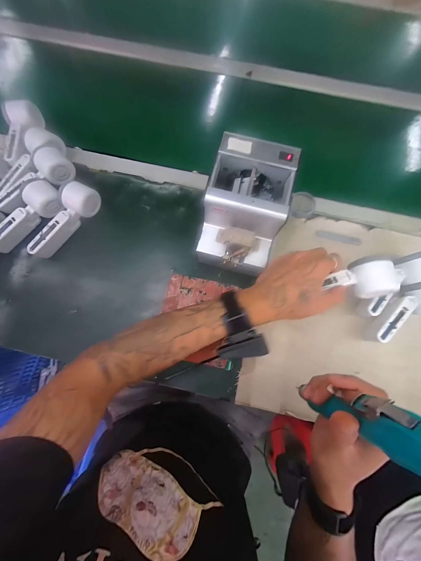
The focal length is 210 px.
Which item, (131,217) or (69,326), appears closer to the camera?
(69,326)

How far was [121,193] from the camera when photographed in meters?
0.45

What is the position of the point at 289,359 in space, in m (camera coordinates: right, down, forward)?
(0.147, 0.147, 0.389)

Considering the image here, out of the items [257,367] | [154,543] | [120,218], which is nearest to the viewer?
[154,543]

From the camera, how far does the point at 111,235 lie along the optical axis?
17.25 inches

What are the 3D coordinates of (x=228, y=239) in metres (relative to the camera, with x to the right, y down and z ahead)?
(0.029, -0.066, 0.342)

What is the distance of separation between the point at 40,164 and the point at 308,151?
0.62 metres

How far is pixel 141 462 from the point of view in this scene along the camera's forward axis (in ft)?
0.86

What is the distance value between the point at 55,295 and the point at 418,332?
68.5cm

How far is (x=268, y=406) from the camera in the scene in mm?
377

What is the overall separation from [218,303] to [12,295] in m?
0.41

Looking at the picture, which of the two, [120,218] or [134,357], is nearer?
[134,357]

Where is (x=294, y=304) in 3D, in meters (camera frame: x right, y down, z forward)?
(0.110, 0.032, 0.273)

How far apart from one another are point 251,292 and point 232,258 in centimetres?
8.9

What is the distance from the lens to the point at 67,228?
0.41 metres

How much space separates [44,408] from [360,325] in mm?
500

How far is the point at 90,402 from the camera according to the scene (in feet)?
0.75

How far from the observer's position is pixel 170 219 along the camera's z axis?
450 mm

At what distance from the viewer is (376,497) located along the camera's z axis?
18.14 inches

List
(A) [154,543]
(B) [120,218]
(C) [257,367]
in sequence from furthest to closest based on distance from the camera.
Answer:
(B) [120,218], (C) [257,367], (A) [154,543]

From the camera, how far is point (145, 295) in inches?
16.58

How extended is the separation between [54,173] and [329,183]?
64.0 cm

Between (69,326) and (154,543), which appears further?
(69,326)
